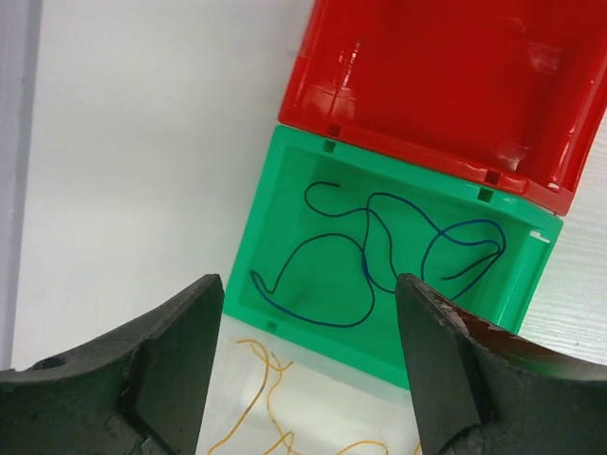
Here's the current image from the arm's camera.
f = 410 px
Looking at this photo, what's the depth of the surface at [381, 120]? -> 299 mm
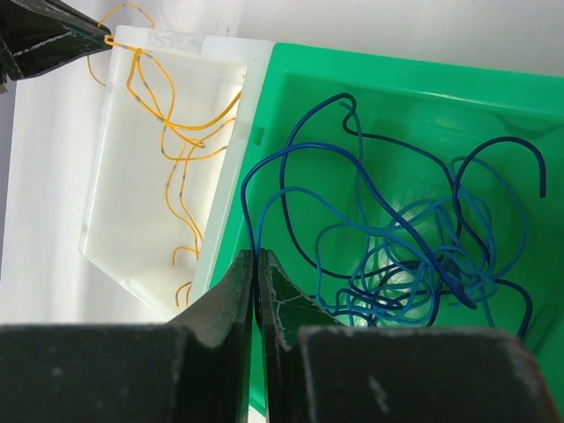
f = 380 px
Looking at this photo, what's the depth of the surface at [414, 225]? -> 183 mm
